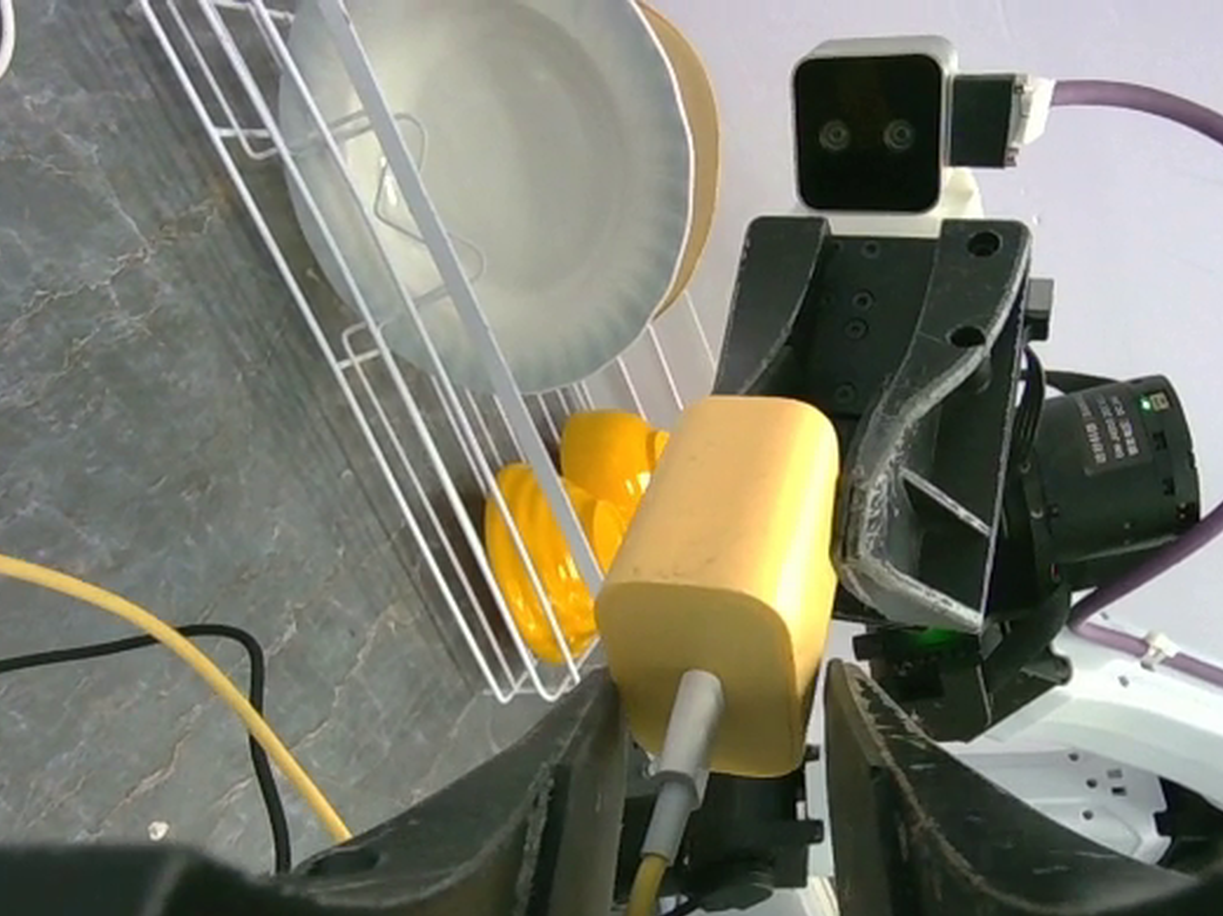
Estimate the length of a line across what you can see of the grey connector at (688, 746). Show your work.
True size ≈ 2.6 cm
Edge pixels: (661, 854), (707, 672)
Apparent size = √((707 − 661)² + (854 − 672)²) = 188 px
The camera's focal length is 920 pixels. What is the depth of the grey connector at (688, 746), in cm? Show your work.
Depth = focal length × true size / apparent size = 920 × 2.6 / 188 = 12.7 cm
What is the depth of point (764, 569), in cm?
11.9
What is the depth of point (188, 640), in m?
0.350
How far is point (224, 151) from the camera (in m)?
0.427
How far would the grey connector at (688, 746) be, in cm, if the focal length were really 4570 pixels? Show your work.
Depth = focal length × true size / apparent size = 4570 × 2.6 / 188 = 63.2 cm
